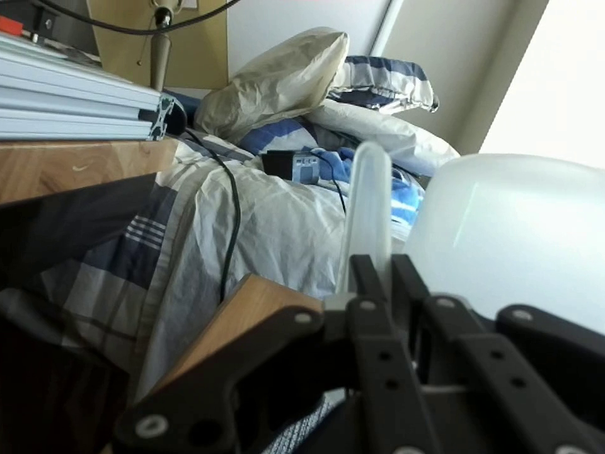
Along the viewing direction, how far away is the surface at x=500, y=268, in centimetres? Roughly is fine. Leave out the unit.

20

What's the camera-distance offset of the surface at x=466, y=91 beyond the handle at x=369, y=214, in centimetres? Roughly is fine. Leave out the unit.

212

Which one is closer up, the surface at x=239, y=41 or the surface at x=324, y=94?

surface at x=324, y=94

